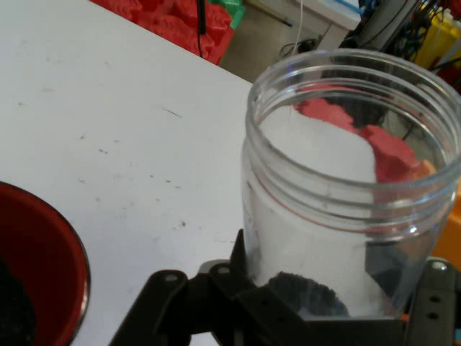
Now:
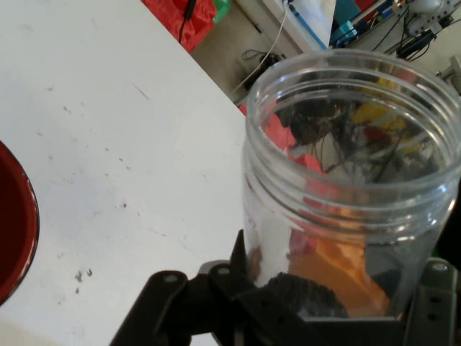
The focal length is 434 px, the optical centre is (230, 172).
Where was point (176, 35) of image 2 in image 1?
[196, 52]
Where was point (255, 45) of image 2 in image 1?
[289, 39]
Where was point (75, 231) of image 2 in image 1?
[139, 262]
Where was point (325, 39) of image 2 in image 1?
[355, 2]
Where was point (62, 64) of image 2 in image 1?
[88, 112]
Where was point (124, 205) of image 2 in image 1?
[183, 224]
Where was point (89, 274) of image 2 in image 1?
hidden
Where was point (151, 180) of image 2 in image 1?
[204, 192]
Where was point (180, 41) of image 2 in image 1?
[202, 56]
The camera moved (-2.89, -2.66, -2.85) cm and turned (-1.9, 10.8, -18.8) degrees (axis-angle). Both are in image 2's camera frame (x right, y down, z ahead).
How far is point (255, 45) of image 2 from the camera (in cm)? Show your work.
Same point in image 1: (289, 39)
Lens distortion: small
Corrected for the turn = (289, 39) rotated by (1.9, -10.8, 18.8) degrees = (250, 38)
Shift in y = 38 - 45 = -7 px, too small to triangulate
Estimated depth ~ 224.0 cm
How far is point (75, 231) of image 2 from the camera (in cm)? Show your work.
Same point in image 1: (139, 262)
Lens distortion: small
Corrected for the turn = (139, 262) rotated by (1.9, -10.8, 18.8) degrees = (27, 203)
Shift in x = 27 - 75 = -48 px
Pixels from centre = 27 - 230 = -203 px
Depth = (focal length * move right - pixels from centre * move ahead) / shift = (434 * (-2.89) - (-203) * (-2.85)) / (-48) = (-1254.26 - 578.55) / (-48) = -1832.81 / (-48) = 38.2 cm
